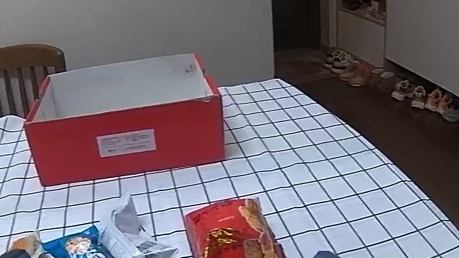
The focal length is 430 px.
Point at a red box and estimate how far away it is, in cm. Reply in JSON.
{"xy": [148, 114], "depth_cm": 57.8}
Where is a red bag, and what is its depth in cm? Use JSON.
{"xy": [232, 241], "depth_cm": 41.8}
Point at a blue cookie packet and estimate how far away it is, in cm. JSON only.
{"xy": [78, 251], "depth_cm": 43.6}
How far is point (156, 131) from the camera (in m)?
0.593
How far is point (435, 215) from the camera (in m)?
0.461
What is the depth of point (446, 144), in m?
1.937
